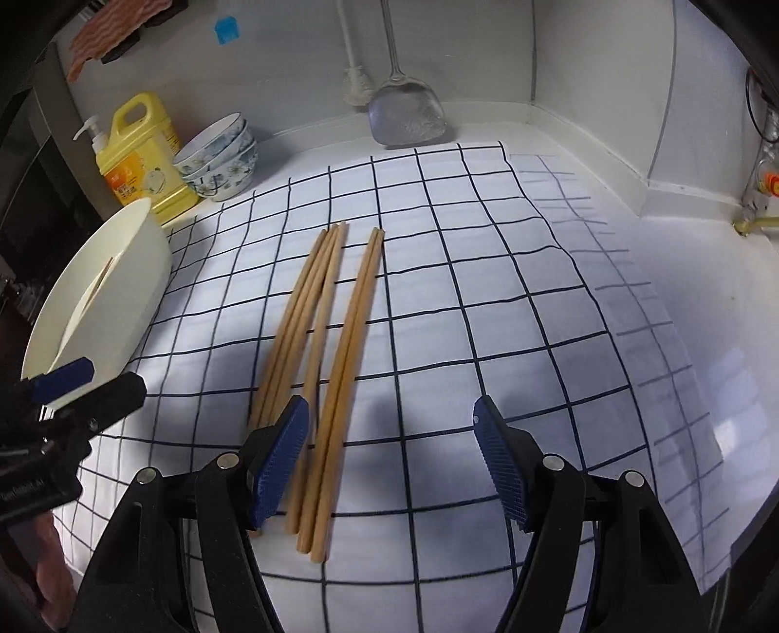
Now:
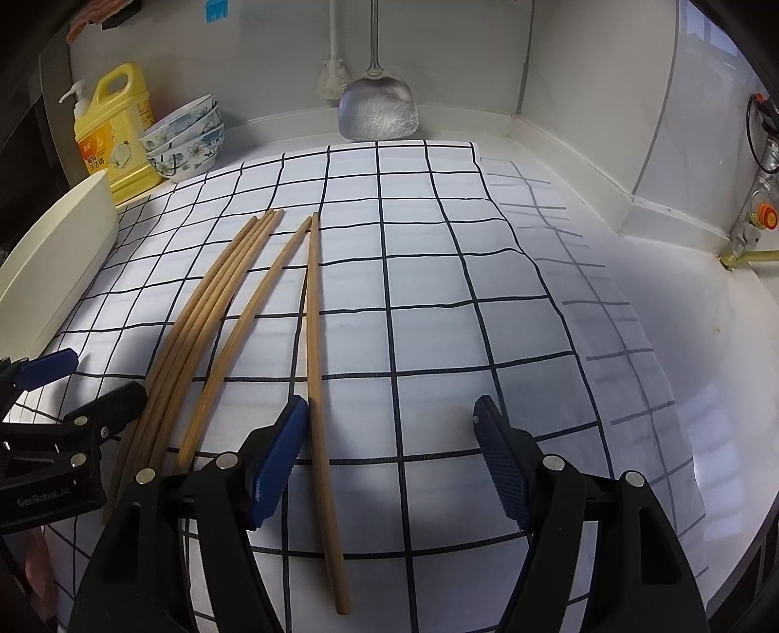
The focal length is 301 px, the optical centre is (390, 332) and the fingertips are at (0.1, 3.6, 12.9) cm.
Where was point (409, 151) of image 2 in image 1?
[446, 156]
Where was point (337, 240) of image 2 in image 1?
[405, 249]
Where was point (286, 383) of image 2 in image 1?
[390, 377]
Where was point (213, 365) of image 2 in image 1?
[313, 371]
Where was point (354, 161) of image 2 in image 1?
[398, 169]
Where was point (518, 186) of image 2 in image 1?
[547, 181]
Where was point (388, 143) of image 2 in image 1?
[425, 149]
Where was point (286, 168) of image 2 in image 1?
[334, 181]
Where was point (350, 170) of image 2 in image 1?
[396, 179]
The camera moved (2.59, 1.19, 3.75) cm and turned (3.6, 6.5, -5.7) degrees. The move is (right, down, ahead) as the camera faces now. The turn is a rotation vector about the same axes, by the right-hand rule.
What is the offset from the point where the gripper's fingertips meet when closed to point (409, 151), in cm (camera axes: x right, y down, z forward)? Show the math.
Same point in image 1: (446, 156)
Lens distortion: noticeable, but triangulation still works here
Corrected for the turn = (446, 156) rotated by (-3.6, -6.5, 5.7) degrees = (425, 188)
Disparity in y = 188 − 151 = 37 px
Pixels from centre = 188 − 332 = -144 px
Depth = (focal length × move down − pixels from centre × move ahead) / disparity = (301 × 1.19 − (-144) × 3.75) / 37 = (358.19 − (-540)) / 37 = 898.19 / 37 = 24.3 cm
Right of the camera ≈ 1.7 cm
Down from the camera ≈ -16.8 cm
Offset = (right, down, depth) − fingertips = (1.7, -16.8, 24.3) − (0.1, 3.6, 12.9) = (1.6, -20.4, 11.4) cm
Between the fingers? no
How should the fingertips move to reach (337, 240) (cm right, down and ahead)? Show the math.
Same point in image 1: (405, 249)
Lens distortion: too large to triangulate
Depth by eye ≈ 19.1 cm
Right of the camera ≈ -3.5 cm
Down from the camera ≈ -6.1 cm
Offset = (right, down, depth) − fingertips = (-3.5, -6.1, 19.1) − (0.1, 3.6, 12.9) = (-3.6, -9.7, 6.2) cm
Between the fingers? no
